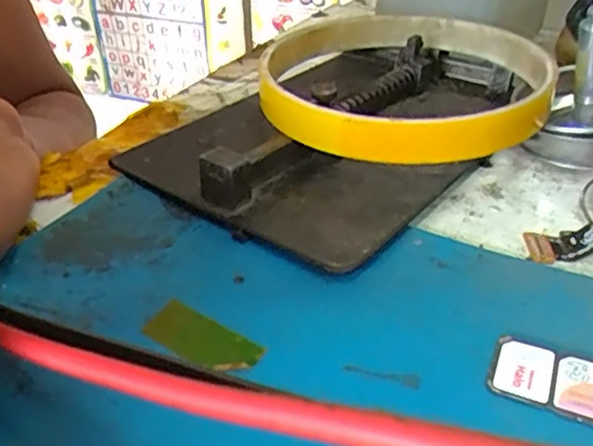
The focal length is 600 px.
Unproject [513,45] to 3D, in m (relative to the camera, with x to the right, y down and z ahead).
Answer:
(0.067, -0.055, 0.186)

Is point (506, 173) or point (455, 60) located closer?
point (506, 173)

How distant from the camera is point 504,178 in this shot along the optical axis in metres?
0.161

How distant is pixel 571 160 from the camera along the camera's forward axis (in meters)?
0.160

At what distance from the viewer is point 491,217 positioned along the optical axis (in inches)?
5.82

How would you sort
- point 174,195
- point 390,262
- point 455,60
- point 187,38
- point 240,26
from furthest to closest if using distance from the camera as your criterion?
1. point 187,38
2. point 240,26
3. point 455,60
4. point 174,195
5. point 390,262

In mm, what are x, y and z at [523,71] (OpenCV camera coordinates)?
(67, -45, 179)

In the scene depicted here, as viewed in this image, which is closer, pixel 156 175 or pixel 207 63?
pixel 156 175

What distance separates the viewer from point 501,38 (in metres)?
0.186

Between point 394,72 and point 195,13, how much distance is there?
1461mm

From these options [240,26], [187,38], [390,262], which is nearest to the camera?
[390,262]

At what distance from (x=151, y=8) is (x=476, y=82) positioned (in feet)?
5.087

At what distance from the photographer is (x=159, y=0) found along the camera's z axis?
1575mm

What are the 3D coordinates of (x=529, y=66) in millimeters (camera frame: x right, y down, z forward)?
(67, -45, 174)

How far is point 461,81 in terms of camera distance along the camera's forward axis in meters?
0.212

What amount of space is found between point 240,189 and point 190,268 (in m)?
0.023

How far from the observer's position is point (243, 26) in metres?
1.047

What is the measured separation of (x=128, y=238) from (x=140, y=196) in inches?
0.68

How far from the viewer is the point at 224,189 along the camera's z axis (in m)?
0.139

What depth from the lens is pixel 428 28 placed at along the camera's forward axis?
204 mm

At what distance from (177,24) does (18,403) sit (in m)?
1.621

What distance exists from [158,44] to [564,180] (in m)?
1.635

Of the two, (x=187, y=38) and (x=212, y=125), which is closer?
(x=212, y=125)
